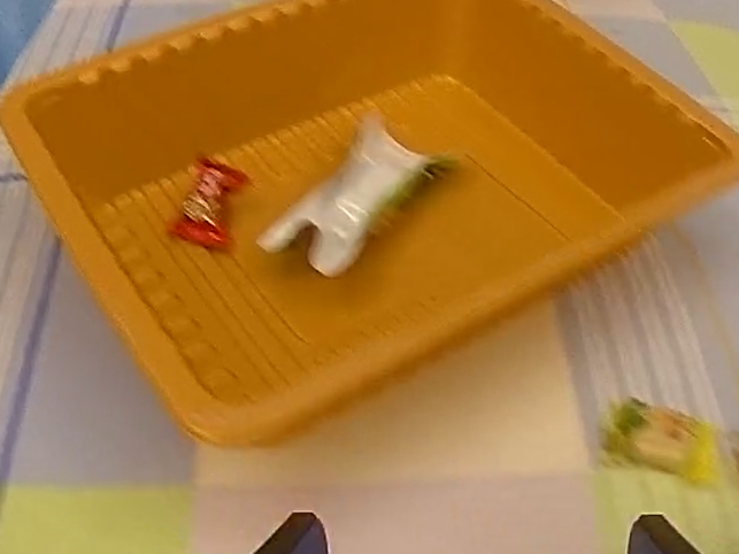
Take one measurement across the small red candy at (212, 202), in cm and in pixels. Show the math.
True size ~ 3.7 cm
Edge pixels: (197, 243), (226, 166)
Apparent size = sqrt((226 - 197)**2 + (243 - 166)**2) = 82 px
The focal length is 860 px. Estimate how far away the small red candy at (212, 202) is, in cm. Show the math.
Distance from the camera = focal length * true size / apparent size = 860 * 3.7 / 82 = 38.8 cm
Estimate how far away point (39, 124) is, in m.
0.333
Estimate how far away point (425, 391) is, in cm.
33.8
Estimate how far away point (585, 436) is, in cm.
33.3
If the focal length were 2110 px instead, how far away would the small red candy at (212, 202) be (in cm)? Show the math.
Distance from the camera = focal length * true size / apparent size = 2110 * 3.7 / 82 = 95.2 cm
